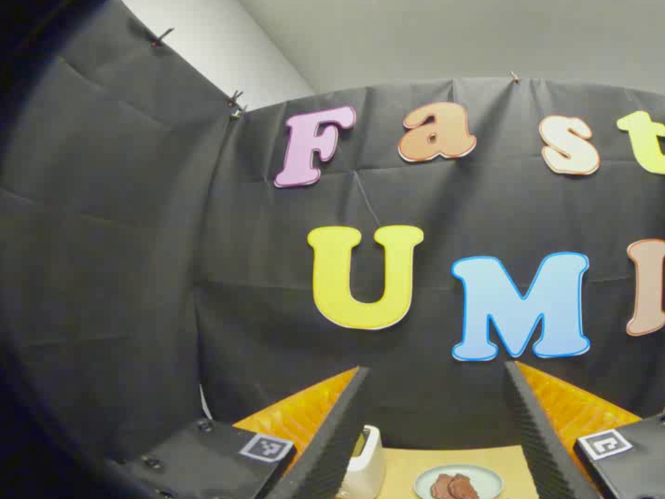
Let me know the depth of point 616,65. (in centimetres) 109.8
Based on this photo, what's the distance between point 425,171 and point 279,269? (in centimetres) 56.0
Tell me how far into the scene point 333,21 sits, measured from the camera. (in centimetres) 179.7
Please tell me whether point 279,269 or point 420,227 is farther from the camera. point 279,269
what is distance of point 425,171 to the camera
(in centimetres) 81.0
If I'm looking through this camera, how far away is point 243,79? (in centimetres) 184.8
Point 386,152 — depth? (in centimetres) 89.1
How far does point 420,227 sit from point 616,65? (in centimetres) 252.0
